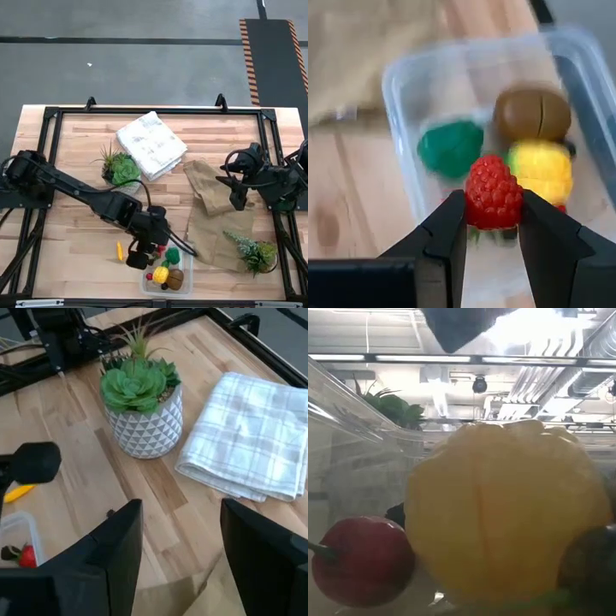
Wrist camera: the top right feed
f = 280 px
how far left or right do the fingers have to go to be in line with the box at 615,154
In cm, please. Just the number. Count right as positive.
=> +10.5
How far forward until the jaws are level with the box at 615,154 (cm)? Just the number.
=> 11.3
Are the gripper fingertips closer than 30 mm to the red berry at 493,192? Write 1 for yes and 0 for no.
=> 1
